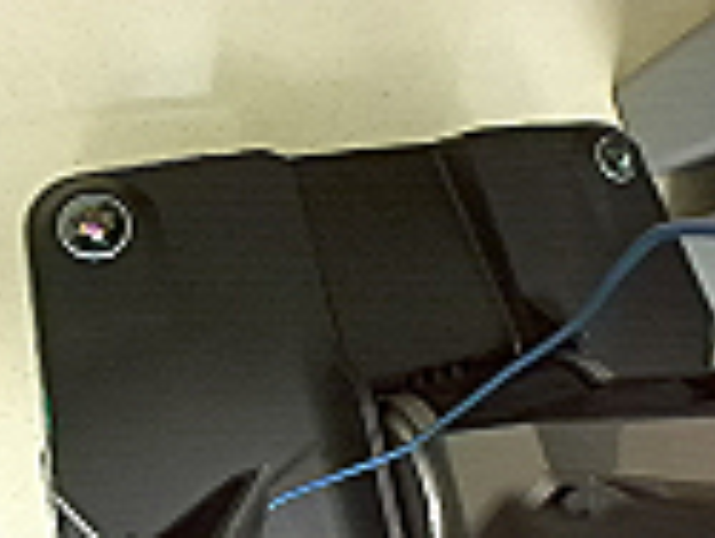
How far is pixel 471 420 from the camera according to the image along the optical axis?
0.346 metres

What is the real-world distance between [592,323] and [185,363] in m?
0.385

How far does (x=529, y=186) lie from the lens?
549mm

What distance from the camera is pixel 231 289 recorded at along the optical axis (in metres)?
0.428

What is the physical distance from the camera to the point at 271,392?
1.345ft

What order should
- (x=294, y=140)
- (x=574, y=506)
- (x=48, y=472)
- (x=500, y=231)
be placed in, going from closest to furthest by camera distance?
(x=574, y=506) → (x=48, y=472) → (x=500, y=231) → (x=294, y=140)

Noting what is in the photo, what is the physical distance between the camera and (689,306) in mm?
573

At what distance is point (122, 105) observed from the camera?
72.0cm

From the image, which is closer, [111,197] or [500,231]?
[111,197]

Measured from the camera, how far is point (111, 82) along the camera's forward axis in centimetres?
72.1

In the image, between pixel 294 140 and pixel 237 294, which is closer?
pixel 237 294

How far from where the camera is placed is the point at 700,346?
0.563m

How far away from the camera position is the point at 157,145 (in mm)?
724

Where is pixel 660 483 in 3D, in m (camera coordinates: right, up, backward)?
(0.126, -0.089, -0.219)

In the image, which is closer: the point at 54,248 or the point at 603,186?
the point at 54,248

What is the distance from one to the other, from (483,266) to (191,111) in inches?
19.10

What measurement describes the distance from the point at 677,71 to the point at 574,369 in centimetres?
75.1

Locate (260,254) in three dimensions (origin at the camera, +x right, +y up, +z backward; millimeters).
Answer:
(-83, 12, -441)

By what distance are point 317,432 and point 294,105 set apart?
0.560 meters

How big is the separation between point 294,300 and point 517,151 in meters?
0.298

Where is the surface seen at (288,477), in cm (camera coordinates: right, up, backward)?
(-5.2, -15.9, -39.2)

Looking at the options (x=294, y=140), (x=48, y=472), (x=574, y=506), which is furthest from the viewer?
(x=294, y=140)

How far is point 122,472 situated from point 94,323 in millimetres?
114
